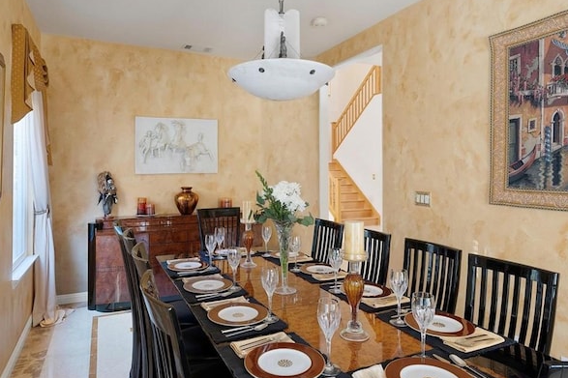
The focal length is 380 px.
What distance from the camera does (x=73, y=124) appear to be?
4.19 m

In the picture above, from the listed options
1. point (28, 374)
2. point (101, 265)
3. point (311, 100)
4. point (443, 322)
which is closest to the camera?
point (443, 322)

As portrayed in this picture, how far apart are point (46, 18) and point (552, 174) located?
4.45 meters

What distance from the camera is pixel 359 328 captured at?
62.1 inches

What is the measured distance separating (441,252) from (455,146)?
1310mm

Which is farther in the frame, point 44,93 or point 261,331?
point 44,93

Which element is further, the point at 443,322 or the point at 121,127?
the point at 121,127

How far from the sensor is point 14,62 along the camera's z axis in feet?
8.97

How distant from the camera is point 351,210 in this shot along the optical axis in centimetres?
790

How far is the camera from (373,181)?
7834 millimetres

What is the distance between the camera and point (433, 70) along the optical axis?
330 cm

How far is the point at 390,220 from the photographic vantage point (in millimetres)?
3799

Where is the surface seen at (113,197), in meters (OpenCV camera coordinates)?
(-1.90, 0.10, 4.22)

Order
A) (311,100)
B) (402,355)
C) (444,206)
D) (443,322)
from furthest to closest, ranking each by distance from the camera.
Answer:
(311,100) > (444,206) > (443,322) > (402,355)

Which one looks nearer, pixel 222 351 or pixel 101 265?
pixel 222 351

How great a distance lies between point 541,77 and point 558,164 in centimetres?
58

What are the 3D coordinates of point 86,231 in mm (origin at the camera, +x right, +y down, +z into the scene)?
(-2231, 481, 4256)

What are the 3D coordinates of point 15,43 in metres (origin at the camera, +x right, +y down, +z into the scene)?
(-1.97, -1.07, 2.77)

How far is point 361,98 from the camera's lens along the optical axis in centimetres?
842

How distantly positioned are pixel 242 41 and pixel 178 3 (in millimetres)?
1079

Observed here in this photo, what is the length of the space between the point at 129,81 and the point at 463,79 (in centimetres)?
355

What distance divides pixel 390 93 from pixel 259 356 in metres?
3.11

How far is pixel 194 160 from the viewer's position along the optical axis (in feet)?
15.6
